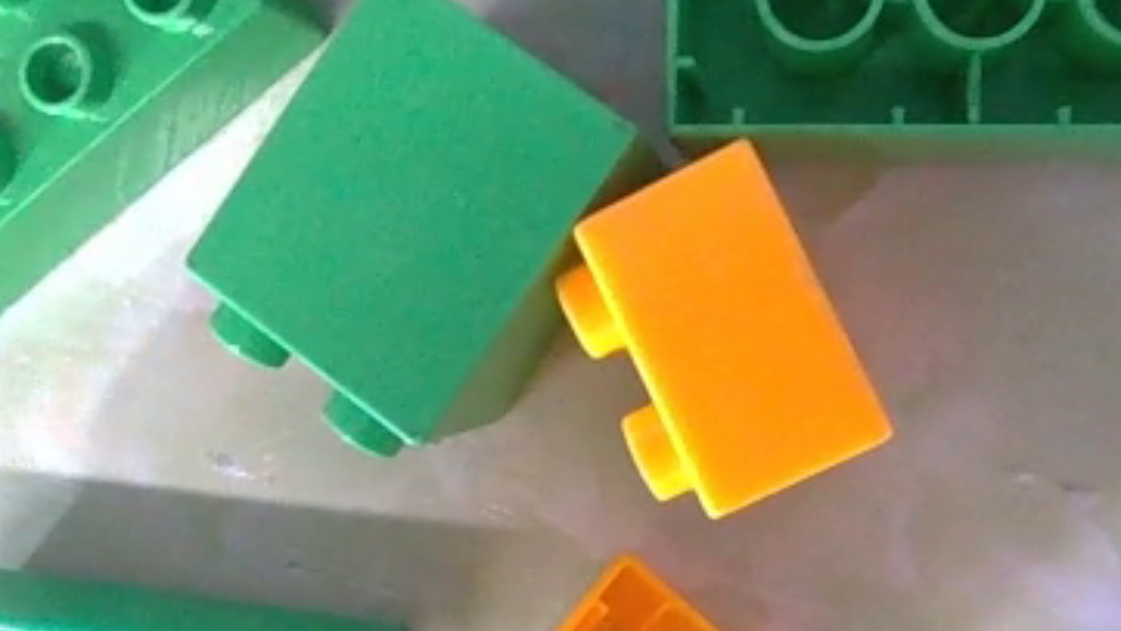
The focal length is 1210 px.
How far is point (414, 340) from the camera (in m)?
0.120
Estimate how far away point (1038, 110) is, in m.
0.128
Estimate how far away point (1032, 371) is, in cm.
14.1
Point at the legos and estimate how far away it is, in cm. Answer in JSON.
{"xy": [411, 203], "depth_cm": 12.1}
